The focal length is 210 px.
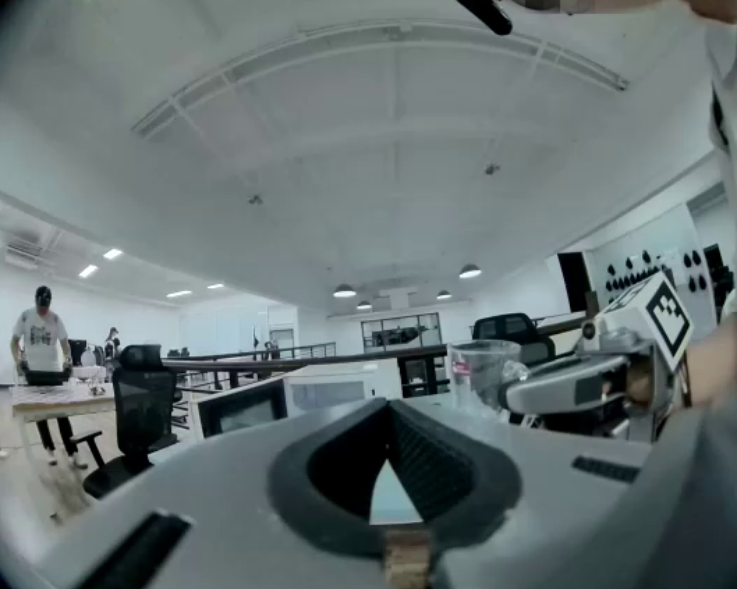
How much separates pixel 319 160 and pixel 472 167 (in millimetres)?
2347

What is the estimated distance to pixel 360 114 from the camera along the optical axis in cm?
199.6

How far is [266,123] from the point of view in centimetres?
190.7

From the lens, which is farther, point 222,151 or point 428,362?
point 222,151

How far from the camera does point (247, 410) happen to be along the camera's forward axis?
56.8cm

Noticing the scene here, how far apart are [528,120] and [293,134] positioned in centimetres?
305.7

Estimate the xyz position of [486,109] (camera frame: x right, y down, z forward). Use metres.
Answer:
(1.381, -2.291, 1.815)

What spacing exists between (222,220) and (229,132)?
54.52 inches

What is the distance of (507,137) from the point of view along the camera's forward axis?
2152mm

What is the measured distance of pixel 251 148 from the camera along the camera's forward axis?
218.8 centimetres

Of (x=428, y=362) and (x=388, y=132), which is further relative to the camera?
(x=388, y=132)

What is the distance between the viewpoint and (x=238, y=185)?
108.32 inches

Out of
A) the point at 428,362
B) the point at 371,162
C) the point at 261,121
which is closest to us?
the point at 428,362

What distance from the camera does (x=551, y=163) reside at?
7.941 feet

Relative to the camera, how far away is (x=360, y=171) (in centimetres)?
290.0

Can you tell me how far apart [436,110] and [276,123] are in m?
1.869

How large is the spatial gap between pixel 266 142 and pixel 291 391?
2829 mm

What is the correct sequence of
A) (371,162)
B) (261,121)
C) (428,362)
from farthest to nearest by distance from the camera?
(371,162)
(261,121)
(428,362)

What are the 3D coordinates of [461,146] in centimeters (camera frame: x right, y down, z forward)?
(127.4, -211.2, 242.8)

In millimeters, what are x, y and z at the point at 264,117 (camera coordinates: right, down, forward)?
(-1204, -1941, 1821)

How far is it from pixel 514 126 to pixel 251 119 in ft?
10.734

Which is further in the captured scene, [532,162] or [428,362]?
[532,162]

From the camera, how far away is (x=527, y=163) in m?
2.542
